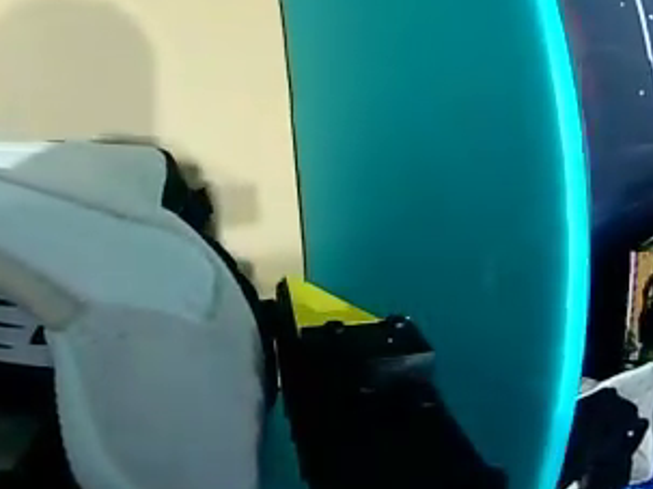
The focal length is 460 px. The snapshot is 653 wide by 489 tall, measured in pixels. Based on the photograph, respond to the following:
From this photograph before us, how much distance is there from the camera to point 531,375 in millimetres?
105

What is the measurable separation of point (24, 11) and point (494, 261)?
0.627ft

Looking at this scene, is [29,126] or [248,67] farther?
[248,67]

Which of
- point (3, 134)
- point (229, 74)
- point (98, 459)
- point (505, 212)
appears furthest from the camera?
point (229, 74)

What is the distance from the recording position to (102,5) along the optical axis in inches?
5.99

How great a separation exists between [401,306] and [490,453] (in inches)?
2.29

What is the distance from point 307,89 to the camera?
184 mm

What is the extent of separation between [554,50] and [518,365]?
7.5 centimetres

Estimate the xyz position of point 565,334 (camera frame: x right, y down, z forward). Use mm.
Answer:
(55, 24, 95)

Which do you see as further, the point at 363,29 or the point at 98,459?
the point at 363,29

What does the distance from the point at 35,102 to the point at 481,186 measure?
161 mm

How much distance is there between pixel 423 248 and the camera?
5.40 inches

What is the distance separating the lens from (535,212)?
3.86 inches

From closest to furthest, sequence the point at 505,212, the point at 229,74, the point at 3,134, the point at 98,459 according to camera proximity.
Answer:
the point at 98,459
the point at 505,212
the point at 3,134
the point at 229,74

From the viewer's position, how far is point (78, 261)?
0.216ft

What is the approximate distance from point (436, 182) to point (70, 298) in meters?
0.10

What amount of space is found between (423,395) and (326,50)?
0.13 m

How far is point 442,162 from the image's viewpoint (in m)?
0.12

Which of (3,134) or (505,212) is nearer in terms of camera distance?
(505,212)

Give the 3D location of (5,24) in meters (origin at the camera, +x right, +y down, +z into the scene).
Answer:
(-0.128, -0.082, 0.134)

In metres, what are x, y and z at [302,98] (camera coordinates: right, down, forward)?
(-0.010, -0.062, 0.188)

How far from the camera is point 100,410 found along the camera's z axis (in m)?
0.06

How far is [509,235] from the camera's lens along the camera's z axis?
10.6cm
